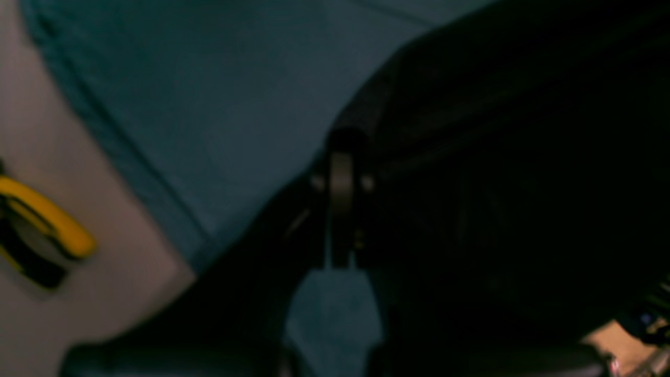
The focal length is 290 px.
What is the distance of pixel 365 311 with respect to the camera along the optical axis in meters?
0.237

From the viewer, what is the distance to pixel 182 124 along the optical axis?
0.191 meters

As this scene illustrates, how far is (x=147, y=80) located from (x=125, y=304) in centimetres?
16.8

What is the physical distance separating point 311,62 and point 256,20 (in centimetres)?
4.2

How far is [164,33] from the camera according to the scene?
0.176 metres

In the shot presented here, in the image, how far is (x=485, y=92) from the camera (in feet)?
0.630

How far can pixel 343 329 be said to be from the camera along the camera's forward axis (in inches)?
9.42

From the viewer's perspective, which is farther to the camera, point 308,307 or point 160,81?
point 308,307

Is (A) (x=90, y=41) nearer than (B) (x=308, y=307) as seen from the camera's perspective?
Yes

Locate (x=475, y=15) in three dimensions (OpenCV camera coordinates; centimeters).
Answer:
(8.7, -11.4, 18.2)

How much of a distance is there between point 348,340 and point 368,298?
43 millimetres

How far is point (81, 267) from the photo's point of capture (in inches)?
8.17

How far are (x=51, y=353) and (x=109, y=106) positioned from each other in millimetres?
206

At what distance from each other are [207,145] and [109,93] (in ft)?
0.219

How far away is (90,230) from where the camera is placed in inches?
7.92

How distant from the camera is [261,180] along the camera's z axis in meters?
0.205

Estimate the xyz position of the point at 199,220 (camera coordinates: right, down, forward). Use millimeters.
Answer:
(-103, 21, 207)

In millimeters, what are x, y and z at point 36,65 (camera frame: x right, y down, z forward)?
(-191, -79, 174)

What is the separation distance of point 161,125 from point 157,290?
0.125 m

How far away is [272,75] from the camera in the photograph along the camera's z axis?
0.187m
